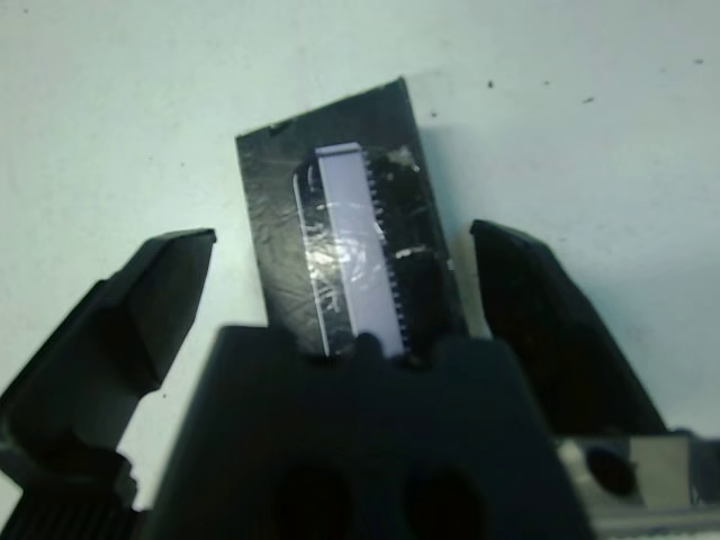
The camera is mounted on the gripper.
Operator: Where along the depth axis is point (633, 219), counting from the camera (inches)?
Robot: 3.7in
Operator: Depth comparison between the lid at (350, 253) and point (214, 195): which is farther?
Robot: point (214, 195)
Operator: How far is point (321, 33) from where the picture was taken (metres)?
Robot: 0.107m
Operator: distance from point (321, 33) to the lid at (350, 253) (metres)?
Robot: 0.077m
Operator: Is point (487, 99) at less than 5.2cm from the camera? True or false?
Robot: false
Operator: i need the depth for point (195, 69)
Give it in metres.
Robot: 0.114m
